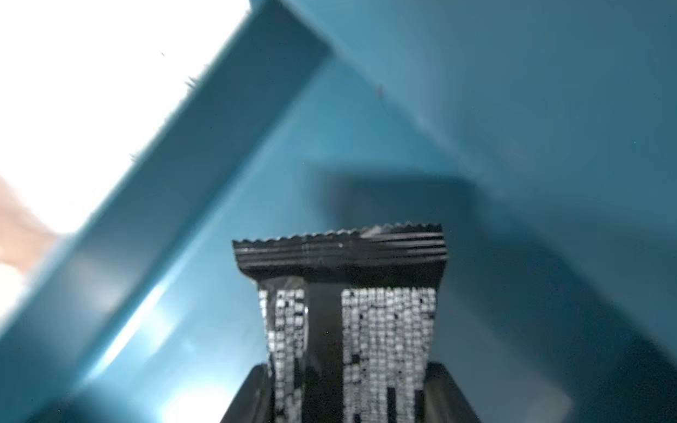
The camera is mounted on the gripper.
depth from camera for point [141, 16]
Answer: 0.15 meters
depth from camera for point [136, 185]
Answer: 0.09 meters
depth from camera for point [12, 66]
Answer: 0.15 meters
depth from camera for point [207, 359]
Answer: 0.13 meters
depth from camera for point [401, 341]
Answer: 0.09 meters
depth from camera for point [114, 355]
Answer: 0.13 meters
